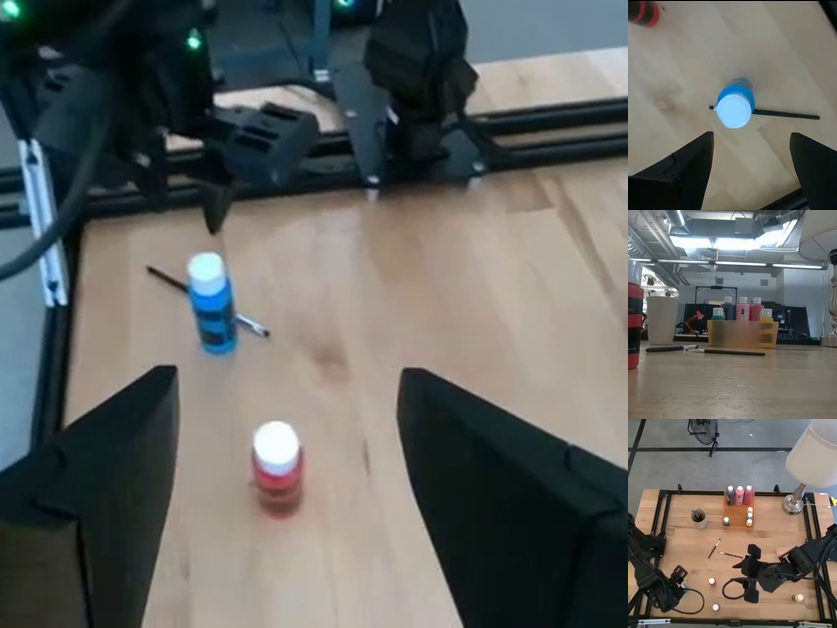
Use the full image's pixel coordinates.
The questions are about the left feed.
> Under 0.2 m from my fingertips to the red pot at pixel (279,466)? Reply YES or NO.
NO
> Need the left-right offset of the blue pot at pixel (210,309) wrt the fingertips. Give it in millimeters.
32 mm left
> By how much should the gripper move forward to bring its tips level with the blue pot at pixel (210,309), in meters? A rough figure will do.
0.33 m
